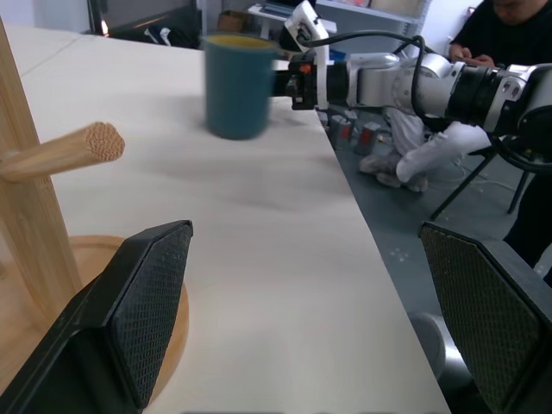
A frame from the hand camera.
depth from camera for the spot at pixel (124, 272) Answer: About 0.067 m.
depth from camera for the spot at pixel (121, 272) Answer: About 0.067 m.
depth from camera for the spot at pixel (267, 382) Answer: About 0.182 m.
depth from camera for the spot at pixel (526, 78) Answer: About 0.292 m.
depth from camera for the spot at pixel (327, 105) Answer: About 0.415 m.
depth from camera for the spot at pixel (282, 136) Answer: About 0.418 m.
